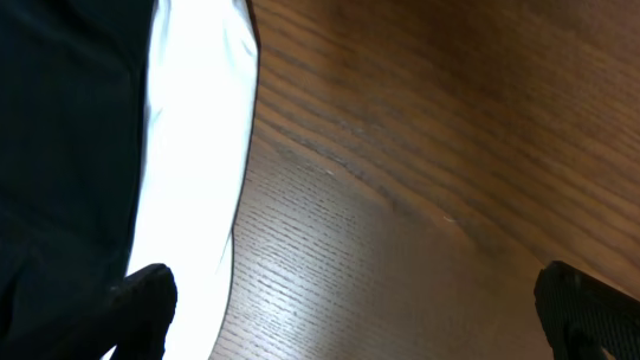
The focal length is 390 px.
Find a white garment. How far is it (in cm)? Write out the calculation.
Pixel: (204, 50)
Edges: (145, 141), (246, 151)
Size in pixels = √((246 − 145)² + (151 − 141)²) = 101 px
True size ≈ 5.8 cm
Distance from the camera = focal length × true size / size in pixels = 390 × 5.8 / 101 = 22.4 cm
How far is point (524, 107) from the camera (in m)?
0.232
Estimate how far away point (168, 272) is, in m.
0.092
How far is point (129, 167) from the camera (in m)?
0.221
